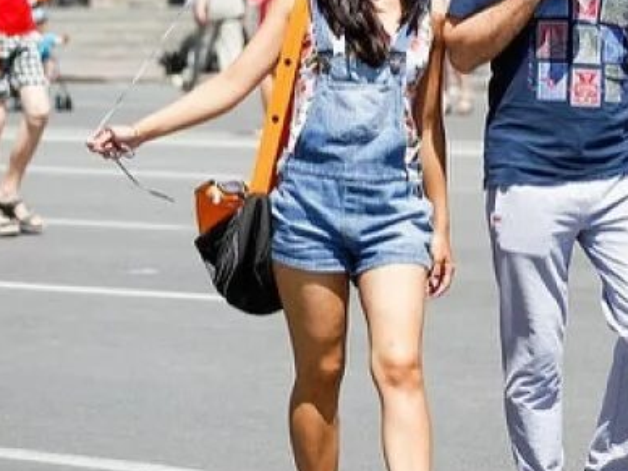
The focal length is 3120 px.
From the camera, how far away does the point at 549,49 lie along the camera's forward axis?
23.5ft

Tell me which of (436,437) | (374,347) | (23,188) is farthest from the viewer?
(23,188)

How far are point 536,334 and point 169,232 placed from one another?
28.5ft

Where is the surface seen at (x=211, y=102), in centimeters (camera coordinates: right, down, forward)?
(-24, -30, 714)

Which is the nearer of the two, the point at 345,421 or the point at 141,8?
the point at 345,421

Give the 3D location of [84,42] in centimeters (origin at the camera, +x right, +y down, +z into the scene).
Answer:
(-309, -260, 4212)

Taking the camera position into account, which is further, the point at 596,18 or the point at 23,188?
the point at 23,188

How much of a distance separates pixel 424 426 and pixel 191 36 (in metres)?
23.1

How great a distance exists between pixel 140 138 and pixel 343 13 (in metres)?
0.55

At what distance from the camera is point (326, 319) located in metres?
6.99

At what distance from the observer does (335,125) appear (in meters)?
6.98

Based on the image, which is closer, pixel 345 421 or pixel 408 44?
pixel 408 44

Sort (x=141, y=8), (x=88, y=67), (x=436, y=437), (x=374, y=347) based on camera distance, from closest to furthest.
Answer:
(x=374, y=347) < (x=436, y=437) < (x=88, y=67) < (x=141, y=8)

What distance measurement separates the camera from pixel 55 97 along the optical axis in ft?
95.1

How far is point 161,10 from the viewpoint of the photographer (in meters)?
44.5

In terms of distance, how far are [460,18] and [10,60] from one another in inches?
341

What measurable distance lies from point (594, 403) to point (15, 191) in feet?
20.6

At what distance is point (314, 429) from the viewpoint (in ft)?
23.3

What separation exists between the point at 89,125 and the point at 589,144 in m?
18.5

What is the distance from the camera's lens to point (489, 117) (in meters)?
7.39

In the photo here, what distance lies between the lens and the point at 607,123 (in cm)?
720

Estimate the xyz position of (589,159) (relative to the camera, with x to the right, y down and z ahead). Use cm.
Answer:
(64, -18, 719)

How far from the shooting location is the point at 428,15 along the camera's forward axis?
707 cm
